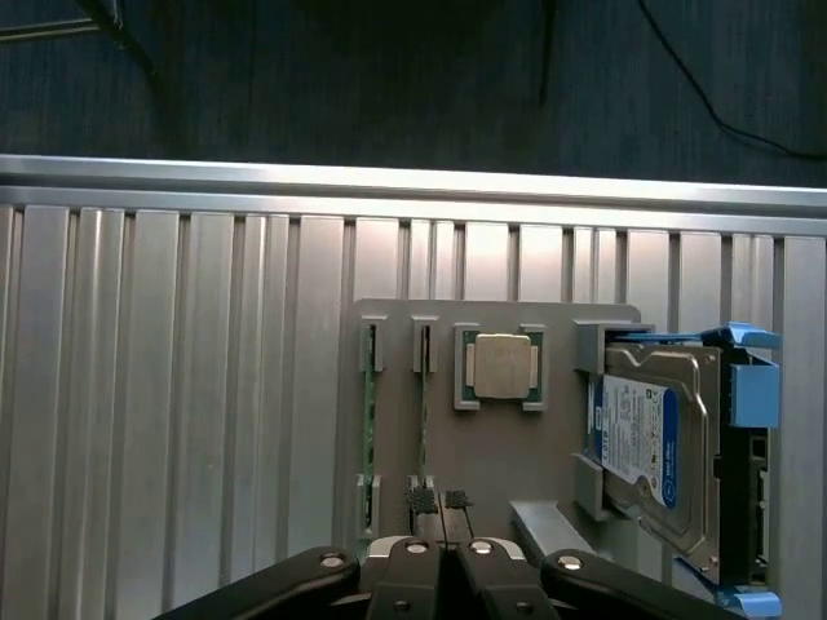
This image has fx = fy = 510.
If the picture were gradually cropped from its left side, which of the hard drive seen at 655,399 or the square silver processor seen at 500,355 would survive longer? The hard drive
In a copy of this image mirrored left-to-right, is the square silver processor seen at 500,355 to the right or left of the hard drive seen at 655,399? Right
